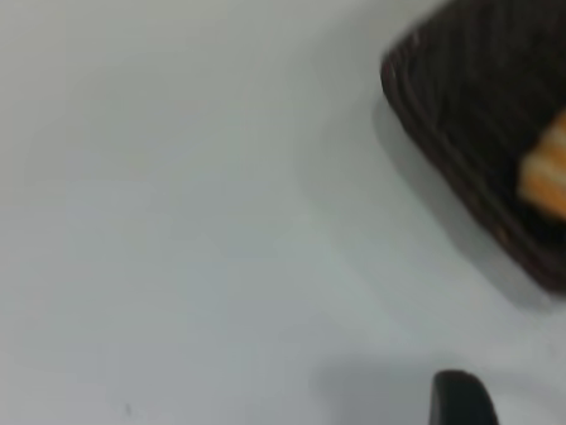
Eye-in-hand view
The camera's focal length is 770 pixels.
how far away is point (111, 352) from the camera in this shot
56.6 cm.
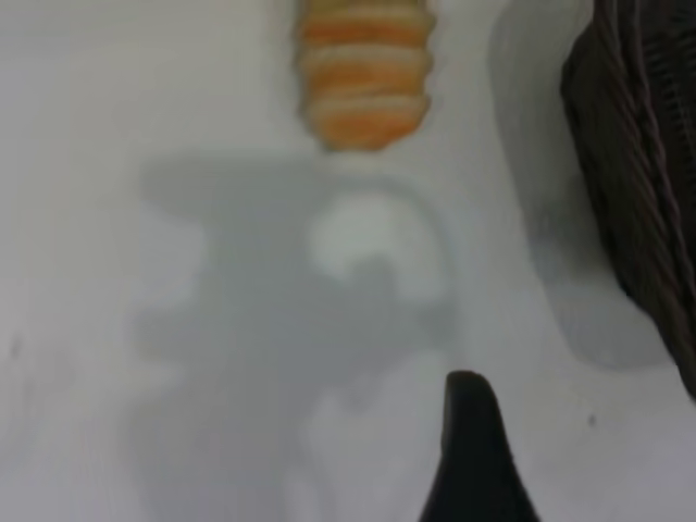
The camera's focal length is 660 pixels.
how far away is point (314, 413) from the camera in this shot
34.5 cm.
